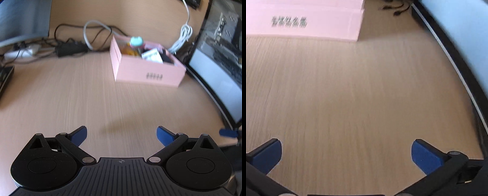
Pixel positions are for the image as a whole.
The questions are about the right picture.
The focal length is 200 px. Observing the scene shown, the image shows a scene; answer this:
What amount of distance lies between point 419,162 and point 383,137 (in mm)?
73

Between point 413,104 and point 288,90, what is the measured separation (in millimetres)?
141

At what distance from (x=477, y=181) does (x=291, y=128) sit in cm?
15.7

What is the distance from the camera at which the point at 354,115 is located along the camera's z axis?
0.657 ft

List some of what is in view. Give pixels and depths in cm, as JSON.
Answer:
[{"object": "open pink box", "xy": [292, 20], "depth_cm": 23.7}, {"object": "desk", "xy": [343, 95], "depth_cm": 21.4}]

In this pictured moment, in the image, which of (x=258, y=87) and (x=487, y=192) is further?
(x=258, y=87)

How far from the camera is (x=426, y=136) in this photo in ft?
0.668

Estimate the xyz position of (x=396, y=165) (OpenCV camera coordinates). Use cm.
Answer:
(2.8, 6.1, 17.5)

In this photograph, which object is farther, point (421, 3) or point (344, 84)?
point (421, 3)

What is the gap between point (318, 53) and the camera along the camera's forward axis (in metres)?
0.248

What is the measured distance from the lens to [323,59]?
9.58 inches

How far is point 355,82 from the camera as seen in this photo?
230mm

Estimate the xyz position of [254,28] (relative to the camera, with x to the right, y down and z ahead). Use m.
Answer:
(-0.154, -0.098, 0.234)

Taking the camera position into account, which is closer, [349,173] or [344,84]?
[349,173]

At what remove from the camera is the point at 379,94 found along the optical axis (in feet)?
0.744

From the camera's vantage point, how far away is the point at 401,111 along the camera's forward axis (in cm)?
21.8

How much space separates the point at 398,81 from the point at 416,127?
2.60 inches

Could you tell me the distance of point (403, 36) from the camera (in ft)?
1.069
